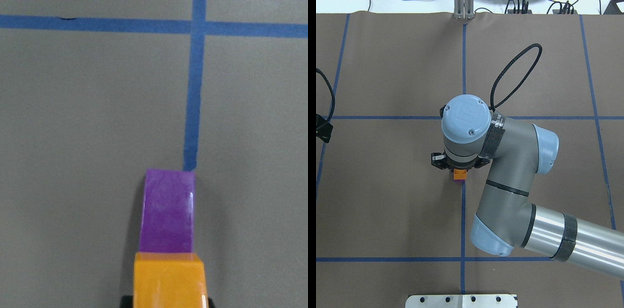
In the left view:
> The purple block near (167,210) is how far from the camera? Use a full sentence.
The camera sees the purple block near (167,210) at a depth of 17.9 centimeters.
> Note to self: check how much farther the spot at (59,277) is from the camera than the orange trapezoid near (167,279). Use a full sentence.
The additional distance from the camera to the spot at (59,277), beyond the orange trapezoid near (167,279), is 7.5 centimeters.
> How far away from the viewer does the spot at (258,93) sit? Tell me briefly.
The spot at (258,93) sits 21.4 centimeters from the camera.
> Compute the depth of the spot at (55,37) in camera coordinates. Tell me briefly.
The spot at (55,37) is at a depth of 21.9 centimeters.
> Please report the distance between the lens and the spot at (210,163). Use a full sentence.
Looking through the camera, the spot at (210,163) is about 21.2 centimeters away.
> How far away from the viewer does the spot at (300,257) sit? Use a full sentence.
The distance from the camera to the spot at (300,257) is 20.7 centimeters.
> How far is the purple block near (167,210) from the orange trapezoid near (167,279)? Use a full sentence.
Measured point to point, the purple block near (167,210) and the orange trapezoid near (167,279) are 4.9 centimeters apart.
